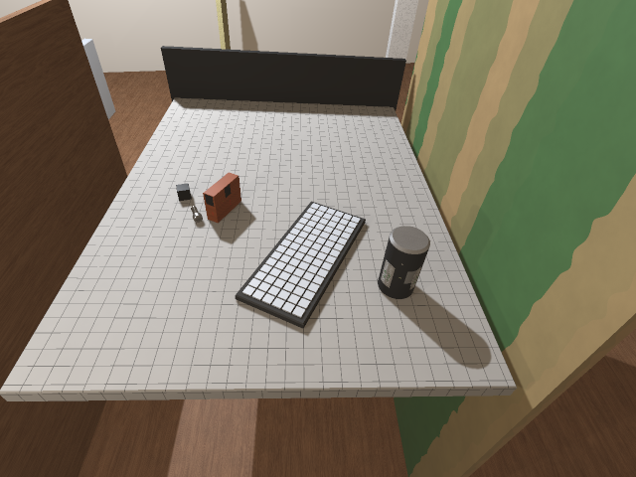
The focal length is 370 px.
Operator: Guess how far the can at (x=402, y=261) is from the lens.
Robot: approx. 0.594 m
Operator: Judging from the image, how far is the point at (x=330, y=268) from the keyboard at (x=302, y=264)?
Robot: approx. 0.052 m
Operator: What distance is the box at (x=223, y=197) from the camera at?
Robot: approx. 0.764 m
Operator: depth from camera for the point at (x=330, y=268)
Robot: approx. 0.685 m
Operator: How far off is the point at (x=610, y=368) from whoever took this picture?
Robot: approx. 1.518 m
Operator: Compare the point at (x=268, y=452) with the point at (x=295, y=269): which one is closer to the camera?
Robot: the point at (x=295, y=269)
